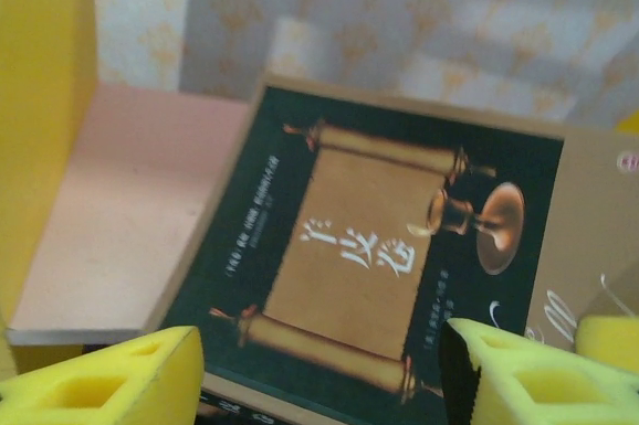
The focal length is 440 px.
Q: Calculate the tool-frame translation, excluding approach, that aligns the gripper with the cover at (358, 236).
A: 1.5 centimeters to the right; 3.3 centimeters down.
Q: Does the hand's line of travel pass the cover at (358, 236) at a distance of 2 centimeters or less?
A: Nope.
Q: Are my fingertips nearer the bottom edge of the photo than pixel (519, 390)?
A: Nope.
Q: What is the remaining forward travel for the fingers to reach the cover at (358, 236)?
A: 9.3 centimeters.
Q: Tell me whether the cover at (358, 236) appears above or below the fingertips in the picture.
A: Above.
